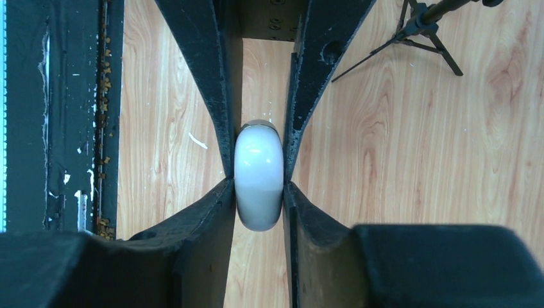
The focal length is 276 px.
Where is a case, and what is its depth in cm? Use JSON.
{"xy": [258, 176], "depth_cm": 11.8}
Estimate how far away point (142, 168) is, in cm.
39.1
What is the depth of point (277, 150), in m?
0.120
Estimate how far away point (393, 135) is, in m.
0.401
